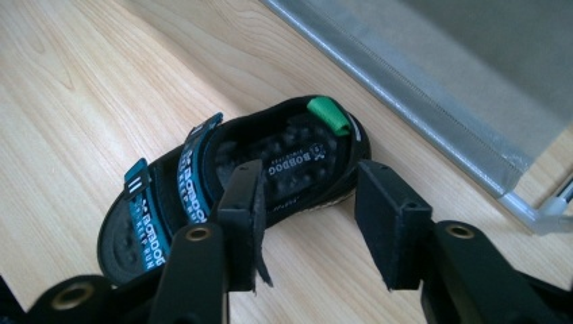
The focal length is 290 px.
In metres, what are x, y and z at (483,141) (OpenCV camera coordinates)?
(0.148, -0.016, 0.218)

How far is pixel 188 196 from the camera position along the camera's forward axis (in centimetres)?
13.5

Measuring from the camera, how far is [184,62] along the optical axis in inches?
9.76

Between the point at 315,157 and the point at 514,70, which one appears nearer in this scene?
the point at 315,157

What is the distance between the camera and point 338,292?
0.664ft

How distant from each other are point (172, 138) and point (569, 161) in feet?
0.977

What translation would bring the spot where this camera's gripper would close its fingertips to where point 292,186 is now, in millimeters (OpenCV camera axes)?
(-5, 7, 47)

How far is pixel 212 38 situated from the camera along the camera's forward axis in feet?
0.825

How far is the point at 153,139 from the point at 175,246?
0.629 ft

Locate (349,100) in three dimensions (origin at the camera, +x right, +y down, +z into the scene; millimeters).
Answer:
(50, -49, 233)

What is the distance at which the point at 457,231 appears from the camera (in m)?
0.070

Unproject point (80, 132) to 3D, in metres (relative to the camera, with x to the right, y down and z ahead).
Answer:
(-0.169, -0.024, 0.240)

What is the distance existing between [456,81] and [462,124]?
0.036 m

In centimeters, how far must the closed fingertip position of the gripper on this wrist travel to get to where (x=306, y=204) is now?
5.0

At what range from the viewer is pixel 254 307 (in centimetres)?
20.3

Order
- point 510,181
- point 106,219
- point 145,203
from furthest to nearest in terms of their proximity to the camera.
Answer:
1. point 510,181
2. point 106,219
3. point 145,203

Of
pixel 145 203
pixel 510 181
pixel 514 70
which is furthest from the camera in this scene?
pixel 514 70

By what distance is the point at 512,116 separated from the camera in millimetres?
221

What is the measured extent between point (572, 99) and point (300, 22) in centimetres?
21.8

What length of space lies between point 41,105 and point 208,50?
150 mm

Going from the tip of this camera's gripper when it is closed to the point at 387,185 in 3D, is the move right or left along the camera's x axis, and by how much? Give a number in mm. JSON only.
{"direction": "right", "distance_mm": 20}

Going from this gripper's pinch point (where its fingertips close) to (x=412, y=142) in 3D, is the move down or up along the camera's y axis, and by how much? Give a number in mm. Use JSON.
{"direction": "up", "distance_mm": 21}

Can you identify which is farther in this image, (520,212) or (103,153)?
(103,153)

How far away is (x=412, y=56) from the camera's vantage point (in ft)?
0.778

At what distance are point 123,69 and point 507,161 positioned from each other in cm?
31.4

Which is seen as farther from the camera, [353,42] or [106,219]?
[353,42]

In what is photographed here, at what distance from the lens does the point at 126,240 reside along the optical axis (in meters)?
0.183
